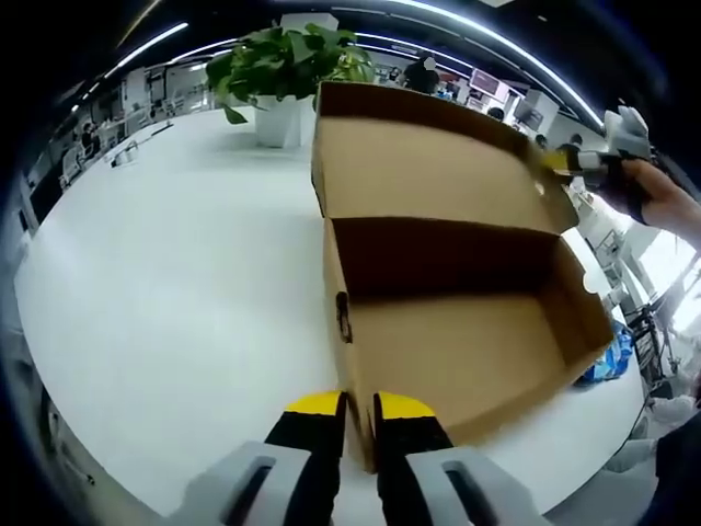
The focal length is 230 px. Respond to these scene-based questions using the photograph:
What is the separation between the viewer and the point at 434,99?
18.8 cm

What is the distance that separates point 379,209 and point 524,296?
0.680ft

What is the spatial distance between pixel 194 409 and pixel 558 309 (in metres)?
0.396

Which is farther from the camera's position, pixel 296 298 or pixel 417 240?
pixel 296 298

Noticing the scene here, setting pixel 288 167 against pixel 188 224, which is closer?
pixel 188 224

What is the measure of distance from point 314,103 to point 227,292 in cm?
32.7

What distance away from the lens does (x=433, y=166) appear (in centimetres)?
19.3

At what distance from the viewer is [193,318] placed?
17.6 cm

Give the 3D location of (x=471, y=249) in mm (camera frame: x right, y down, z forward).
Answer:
(97, -32, 186)

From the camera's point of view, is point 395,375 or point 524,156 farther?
point 524,156

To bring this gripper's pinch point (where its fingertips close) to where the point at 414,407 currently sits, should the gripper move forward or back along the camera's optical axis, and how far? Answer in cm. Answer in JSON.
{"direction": "back", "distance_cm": 4.0}

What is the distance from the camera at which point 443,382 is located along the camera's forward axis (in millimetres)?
170

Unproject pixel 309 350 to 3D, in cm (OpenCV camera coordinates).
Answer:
(-4.4, 5.5, 18.8)

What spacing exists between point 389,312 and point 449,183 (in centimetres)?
13.3

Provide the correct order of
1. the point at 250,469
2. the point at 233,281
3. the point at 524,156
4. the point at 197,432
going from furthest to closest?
the point at 524,156 → the point at 233,281 → the point at 197,432 → the point at 250,469

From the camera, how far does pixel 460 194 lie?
0.187m

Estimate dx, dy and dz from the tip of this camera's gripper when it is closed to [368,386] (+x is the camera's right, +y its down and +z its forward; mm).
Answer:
(8, 27, 40)

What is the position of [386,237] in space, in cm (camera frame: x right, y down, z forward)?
(1.8, -3.5, 16.5)

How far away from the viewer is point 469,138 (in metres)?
0.223

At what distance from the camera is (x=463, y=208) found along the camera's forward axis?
0.182 meters

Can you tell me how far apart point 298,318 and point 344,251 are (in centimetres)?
7.8

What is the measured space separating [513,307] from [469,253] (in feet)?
0.320

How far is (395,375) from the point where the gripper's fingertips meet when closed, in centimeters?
6.0

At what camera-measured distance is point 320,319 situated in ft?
0.680

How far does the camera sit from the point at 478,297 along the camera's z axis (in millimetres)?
219

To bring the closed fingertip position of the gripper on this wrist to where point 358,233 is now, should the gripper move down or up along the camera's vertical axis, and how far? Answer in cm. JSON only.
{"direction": "up", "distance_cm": 8.6}

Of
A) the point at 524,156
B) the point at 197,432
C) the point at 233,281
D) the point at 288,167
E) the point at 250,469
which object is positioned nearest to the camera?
the point at 250,469
